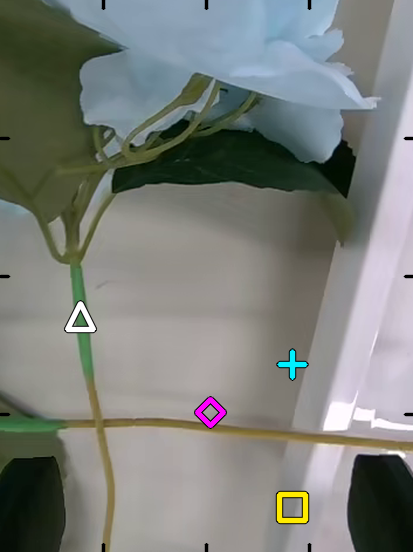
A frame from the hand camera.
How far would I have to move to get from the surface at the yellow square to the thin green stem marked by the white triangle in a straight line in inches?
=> Roughly 4.8in in a straight line.
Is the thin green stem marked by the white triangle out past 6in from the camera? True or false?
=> True.
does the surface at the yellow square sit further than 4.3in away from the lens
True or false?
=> True.
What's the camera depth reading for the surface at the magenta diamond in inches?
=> Maybe 8.8in.
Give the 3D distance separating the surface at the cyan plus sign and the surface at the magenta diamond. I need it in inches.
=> Around 1.8in.
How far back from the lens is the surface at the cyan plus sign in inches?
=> The camera is 8.4in from the surface at the cyan plus sign.
